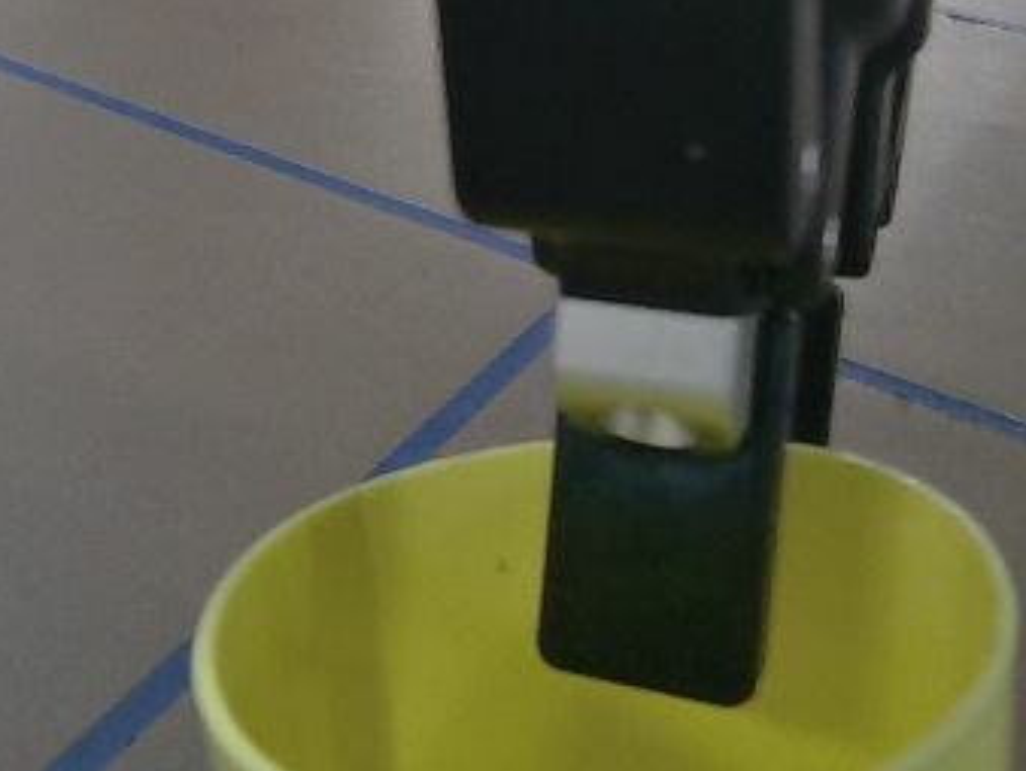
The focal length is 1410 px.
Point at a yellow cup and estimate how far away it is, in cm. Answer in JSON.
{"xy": [408, 766], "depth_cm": 15.7}
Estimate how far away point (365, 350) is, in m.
0.45
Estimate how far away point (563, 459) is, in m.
0.15
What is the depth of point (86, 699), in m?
0.32
